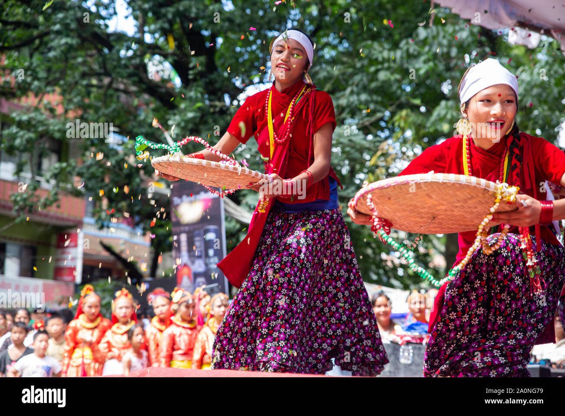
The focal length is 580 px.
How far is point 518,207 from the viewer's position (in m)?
2.38

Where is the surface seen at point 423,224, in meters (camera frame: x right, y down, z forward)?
(0.65, 0.08, 2.67)

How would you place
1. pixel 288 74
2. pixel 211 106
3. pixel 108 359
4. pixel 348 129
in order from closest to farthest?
1. pixel 288 74
2. pixel 108 359
3. pixel 348 129
4. pixel 211 106

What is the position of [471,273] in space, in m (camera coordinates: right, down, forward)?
(0.89, 0.31, 2.72)

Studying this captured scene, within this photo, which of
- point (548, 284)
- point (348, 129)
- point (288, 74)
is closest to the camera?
point (548, 284)

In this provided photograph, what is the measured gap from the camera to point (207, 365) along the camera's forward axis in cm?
564

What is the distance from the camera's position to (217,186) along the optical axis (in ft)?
10.1

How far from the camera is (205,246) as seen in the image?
6977 millimetres

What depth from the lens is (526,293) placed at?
265 cm

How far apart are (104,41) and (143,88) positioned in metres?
0.94

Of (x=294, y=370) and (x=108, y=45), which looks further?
(x=108, y=45)

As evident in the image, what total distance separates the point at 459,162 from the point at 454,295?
2.19 feet

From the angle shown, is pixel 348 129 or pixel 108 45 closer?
pixel 348 129

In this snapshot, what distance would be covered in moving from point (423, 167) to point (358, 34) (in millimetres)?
7579

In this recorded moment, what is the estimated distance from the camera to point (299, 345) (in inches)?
118

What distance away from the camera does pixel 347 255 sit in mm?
3289

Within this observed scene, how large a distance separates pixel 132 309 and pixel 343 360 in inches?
150

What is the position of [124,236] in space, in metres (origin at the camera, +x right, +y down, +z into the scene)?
(-5.51, 0.99, 20.25)

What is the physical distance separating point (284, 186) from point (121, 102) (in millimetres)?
8040

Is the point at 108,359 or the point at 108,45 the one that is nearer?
the point at 108,359

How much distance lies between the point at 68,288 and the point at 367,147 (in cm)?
1293

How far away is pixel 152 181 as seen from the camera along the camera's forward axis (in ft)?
31.5

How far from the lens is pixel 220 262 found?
3.16 m
